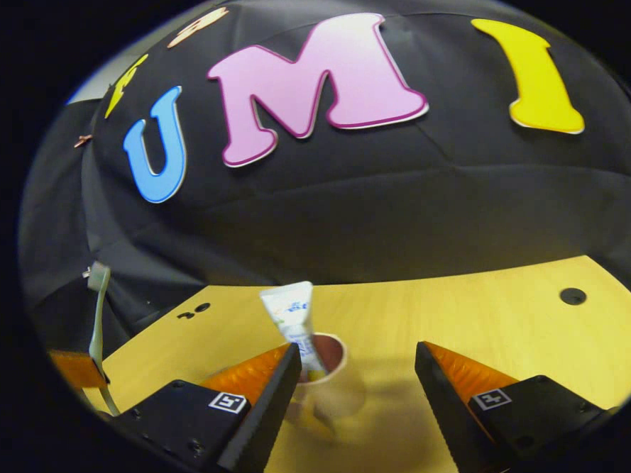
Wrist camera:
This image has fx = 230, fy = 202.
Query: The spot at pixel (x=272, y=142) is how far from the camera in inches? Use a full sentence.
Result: The z-distance from the camera to the spot at pixel (x=272, y=142) is 13.8 inches.
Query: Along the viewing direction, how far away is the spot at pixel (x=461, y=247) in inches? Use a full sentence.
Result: Looking through the camera, the spot at pixel (x=461, y=247) is about 13.4 inches away.
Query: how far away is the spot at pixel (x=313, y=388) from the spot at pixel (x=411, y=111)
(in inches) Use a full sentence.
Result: The distance of the spot at pixel (x=411, y=111) from the spot at pixel (x=313, y=388) is about 15.9 inches.
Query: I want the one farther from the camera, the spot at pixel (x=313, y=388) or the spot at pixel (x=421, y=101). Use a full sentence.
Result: Looking at the spot at pixel (x=313, y=388) and the spot at pixel (x=421, y=101), the one further back is the spot at pixel (x=421, y=101).
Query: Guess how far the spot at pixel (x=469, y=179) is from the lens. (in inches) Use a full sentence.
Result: The spot at pixel (x=469, y=179) has a depth from the camera of 11.1 inches.
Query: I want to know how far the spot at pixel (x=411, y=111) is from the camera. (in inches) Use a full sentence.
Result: The distance between the lens and the spot at pixel (x=411, y=111) is 10.5 inches.
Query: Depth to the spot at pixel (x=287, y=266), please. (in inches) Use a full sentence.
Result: In camera coordinates, the spot at pixel (x=287, y=266) has a depth of 19.7 inches.
